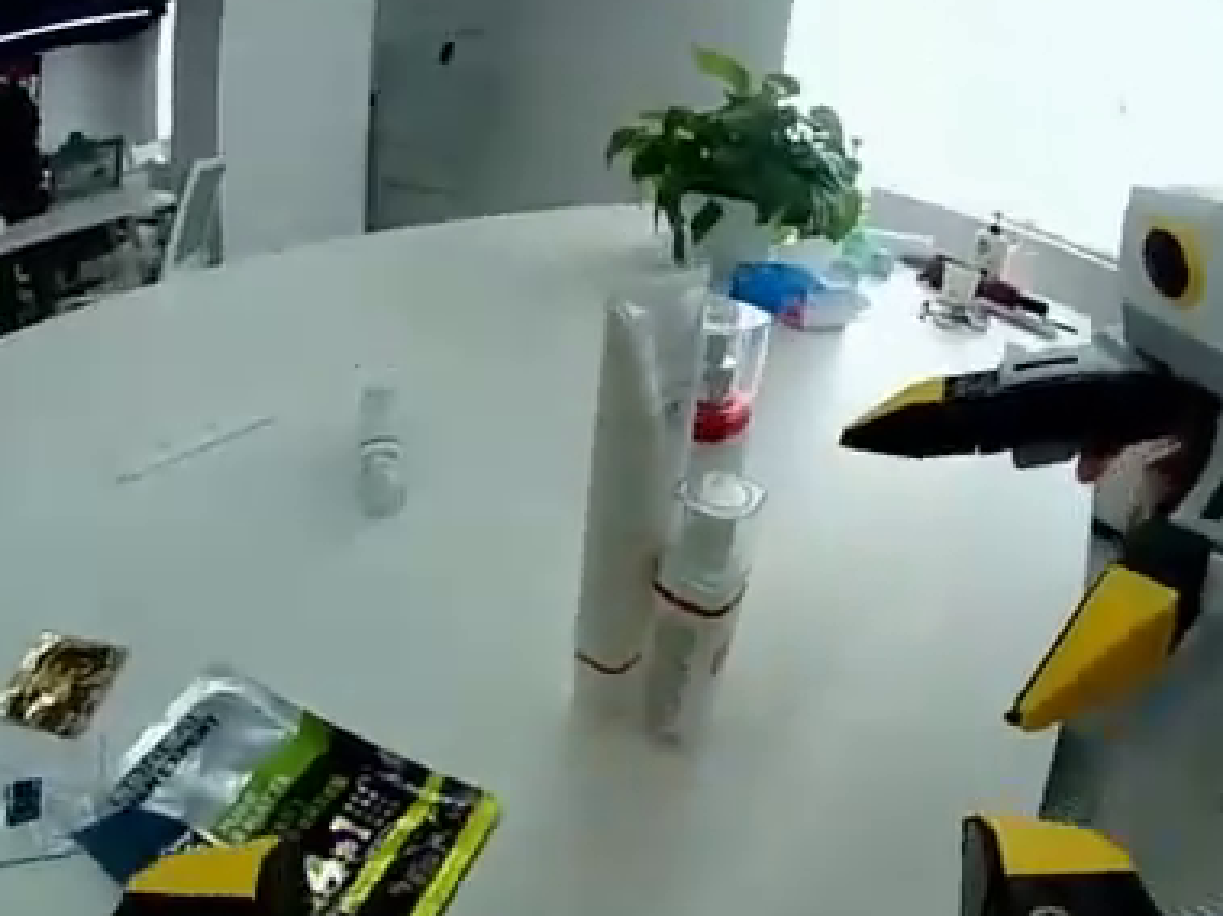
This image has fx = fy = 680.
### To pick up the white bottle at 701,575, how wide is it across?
Approx. 3cm.

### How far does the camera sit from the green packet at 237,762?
Approx. 24cm.

